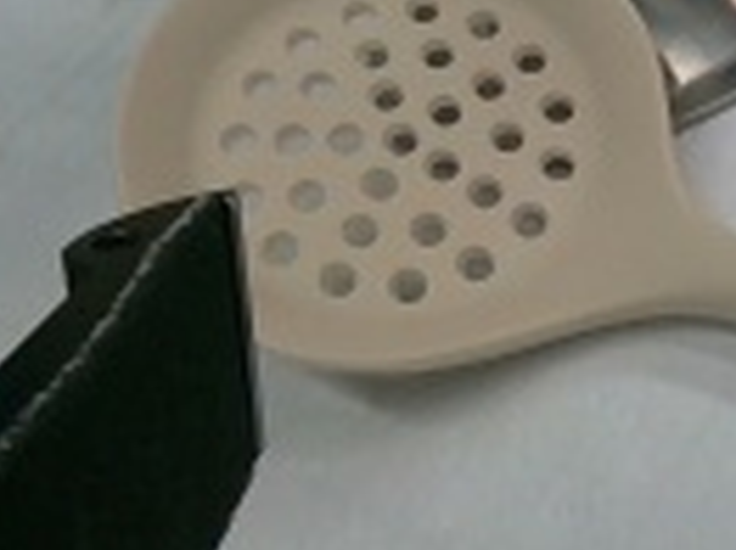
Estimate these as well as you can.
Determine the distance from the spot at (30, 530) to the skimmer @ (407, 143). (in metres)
0.172 metres
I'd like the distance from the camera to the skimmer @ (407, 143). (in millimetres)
239 millimetres
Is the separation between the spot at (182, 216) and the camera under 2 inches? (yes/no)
No
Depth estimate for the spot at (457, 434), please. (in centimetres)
20.8 centimetres
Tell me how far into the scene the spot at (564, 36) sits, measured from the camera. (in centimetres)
23.4 centimetres
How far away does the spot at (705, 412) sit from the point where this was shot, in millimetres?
182 millimetres
